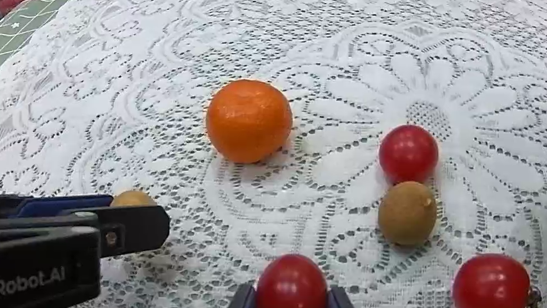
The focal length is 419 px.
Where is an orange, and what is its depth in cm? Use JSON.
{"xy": [249, 120], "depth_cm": 20.6}
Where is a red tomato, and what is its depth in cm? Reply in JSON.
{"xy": [292, 293], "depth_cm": 13.9}
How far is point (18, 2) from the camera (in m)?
1.585
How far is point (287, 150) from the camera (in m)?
0.237
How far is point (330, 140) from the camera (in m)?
0.239
